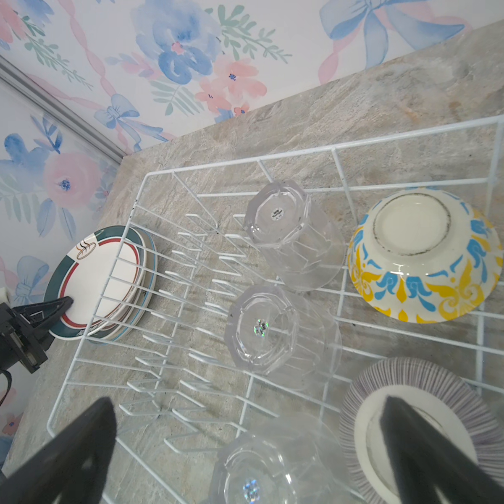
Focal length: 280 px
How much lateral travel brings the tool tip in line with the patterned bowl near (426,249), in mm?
right 134
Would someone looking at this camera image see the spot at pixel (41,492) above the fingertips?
No
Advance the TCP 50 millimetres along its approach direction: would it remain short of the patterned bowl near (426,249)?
Yes
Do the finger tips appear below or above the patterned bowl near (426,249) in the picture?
Below
